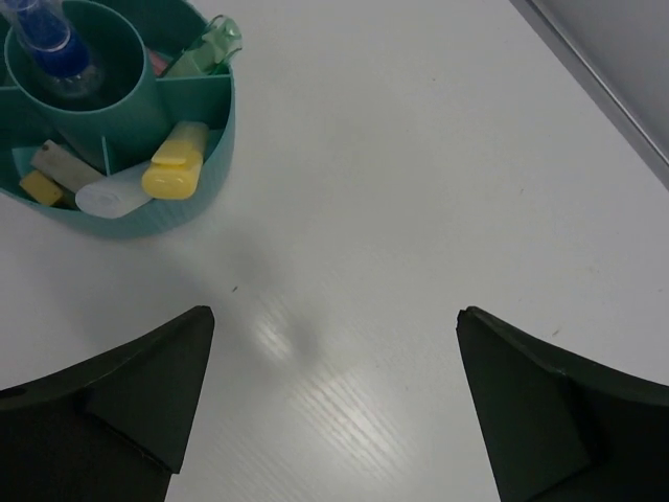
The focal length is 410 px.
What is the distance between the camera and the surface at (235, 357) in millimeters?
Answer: Close to 303 mm.
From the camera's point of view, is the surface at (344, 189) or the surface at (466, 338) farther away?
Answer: Farther: the surface at (344, 189)
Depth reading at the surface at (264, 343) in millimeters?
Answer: The camera is 310 mm from the surface at (264, 343).
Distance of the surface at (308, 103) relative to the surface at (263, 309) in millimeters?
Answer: About 177 mm.
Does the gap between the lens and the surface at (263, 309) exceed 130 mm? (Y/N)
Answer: Y
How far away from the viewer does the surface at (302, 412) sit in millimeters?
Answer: 308 mm.
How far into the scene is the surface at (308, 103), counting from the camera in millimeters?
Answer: Looks like 350 mm.
